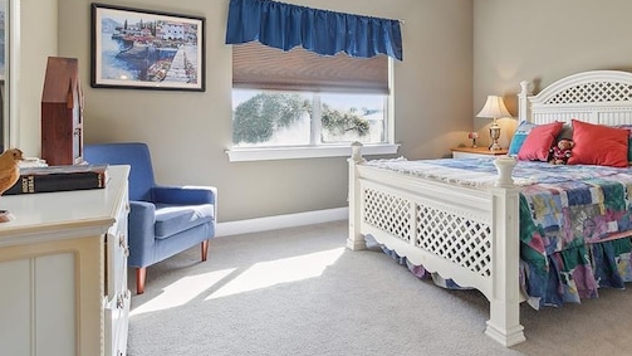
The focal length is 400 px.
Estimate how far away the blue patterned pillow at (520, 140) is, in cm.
407.0
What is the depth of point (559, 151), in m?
3.479
